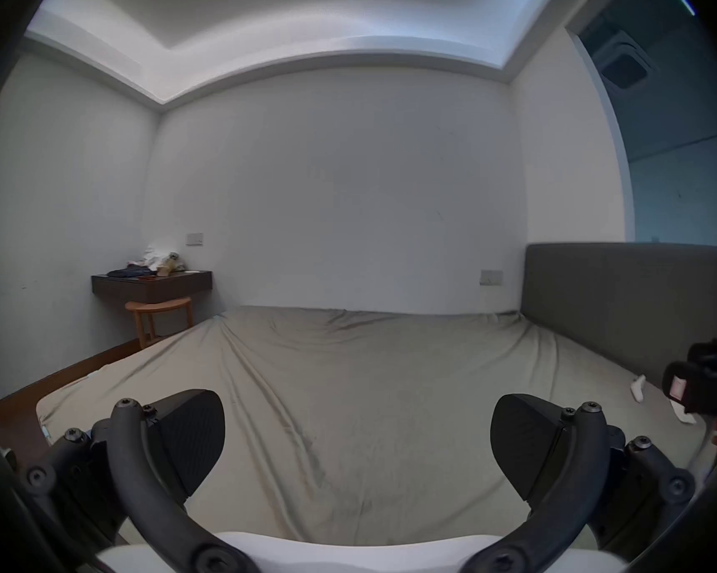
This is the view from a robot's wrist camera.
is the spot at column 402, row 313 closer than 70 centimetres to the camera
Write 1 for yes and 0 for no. 0
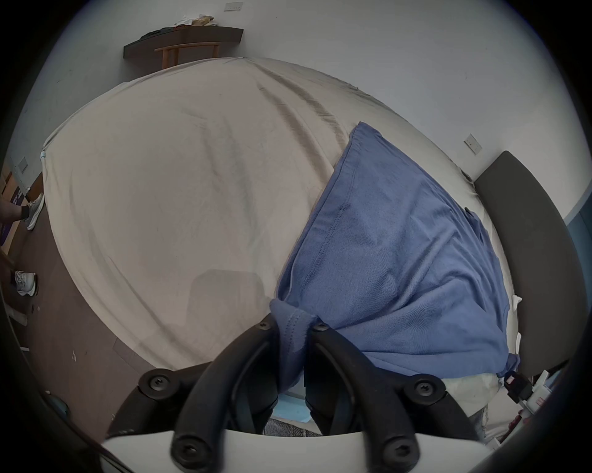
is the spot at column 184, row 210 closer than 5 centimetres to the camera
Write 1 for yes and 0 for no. 0
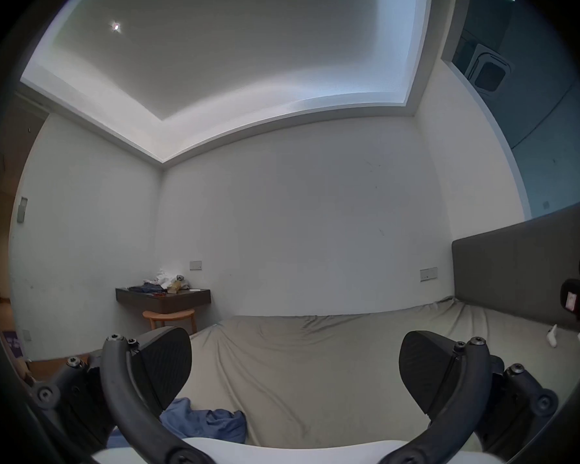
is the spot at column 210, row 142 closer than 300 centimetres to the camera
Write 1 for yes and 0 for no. 1
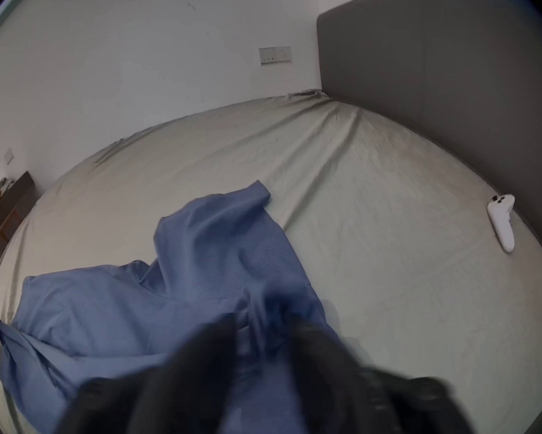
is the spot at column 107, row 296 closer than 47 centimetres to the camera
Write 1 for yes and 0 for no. 1
